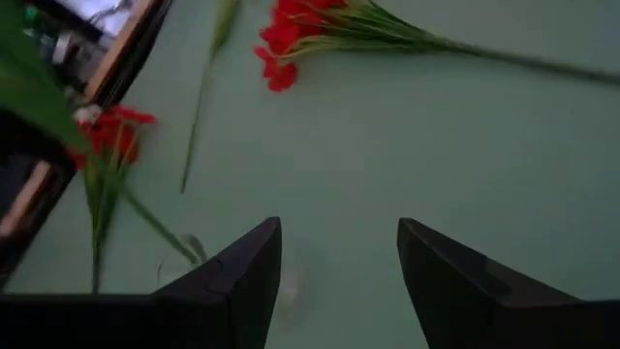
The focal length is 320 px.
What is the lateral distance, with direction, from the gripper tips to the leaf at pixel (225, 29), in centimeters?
Best guess: 12.6 centimeters to the left.
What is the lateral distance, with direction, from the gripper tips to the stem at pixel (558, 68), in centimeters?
Best guess: 15.2 centimeters to the right.
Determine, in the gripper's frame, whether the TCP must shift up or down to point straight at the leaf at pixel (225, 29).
Go up.
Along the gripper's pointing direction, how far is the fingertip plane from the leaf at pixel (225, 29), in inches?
Estimated 13.9 inches.
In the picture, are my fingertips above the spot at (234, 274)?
Yes.
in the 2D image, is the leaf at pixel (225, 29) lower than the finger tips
No.
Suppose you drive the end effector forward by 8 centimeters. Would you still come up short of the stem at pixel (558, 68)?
yes
